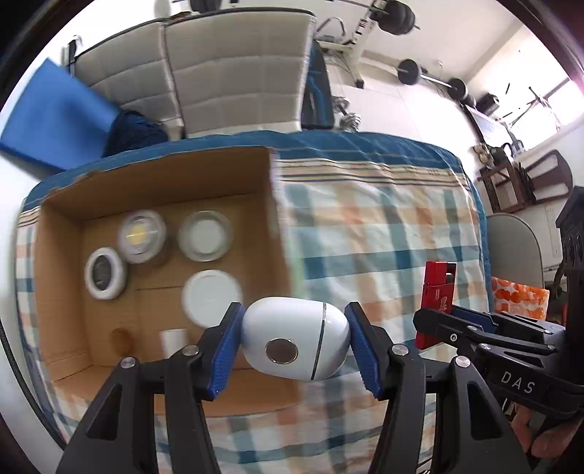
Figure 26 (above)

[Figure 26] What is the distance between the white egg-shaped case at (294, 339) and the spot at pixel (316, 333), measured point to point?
0.010 meters
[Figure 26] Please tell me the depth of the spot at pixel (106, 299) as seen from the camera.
0.235 meters
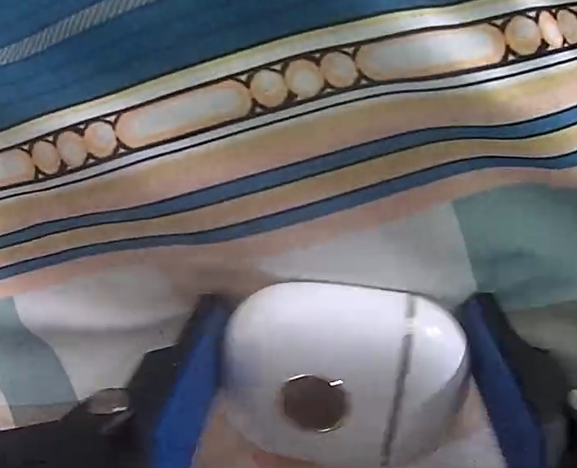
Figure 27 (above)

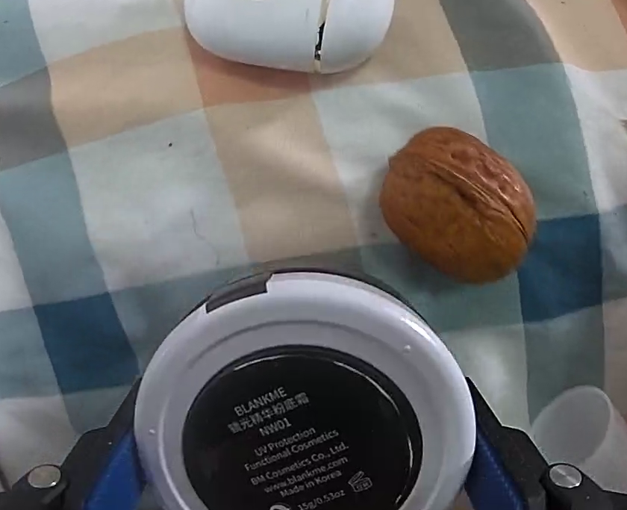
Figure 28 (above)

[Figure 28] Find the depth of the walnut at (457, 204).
0.099 meters
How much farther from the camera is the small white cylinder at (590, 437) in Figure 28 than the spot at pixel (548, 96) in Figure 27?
0.021 meters
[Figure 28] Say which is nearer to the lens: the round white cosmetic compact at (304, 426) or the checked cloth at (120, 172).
The round white cosmetic compact
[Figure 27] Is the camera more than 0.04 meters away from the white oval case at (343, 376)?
Yes
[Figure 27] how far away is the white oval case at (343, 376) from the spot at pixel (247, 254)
0.032 meters
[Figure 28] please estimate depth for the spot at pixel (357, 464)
0.084 meters
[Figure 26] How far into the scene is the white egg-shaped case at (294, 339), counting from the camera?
0.090 meters
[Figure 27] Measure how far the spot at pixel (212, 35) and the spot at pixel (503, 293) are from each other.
0.082 meters
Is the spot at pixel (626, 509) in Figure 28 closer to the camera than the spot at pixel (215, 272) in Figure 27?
Yes
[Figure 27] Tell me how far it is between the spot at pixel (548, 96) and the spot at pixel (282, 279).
0.067 meters
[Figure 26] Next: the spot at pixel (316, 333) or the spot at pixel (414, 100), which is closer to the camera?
The spot at pixel (316, 333)
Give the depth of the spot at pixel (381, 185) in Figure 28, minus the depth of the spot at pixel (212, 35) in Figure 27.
0.024 meters
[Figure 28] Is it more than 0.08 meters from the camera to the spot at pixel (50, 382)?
Yes
